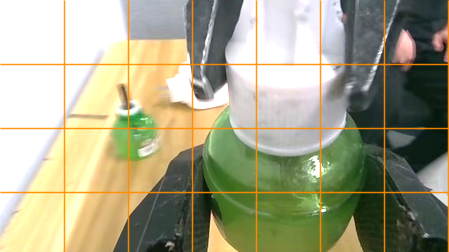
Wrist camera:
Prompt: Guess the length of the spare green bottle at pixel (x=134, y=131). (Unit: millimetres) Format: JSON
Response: {"value_mm": 80}

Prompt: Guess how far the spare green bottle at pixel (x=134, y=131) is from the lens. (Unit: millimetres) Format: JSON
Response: {"value_mm": 311}

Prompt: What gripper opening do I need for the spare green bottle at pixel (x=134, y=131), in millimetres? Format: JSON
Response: {"value_mm": 38}

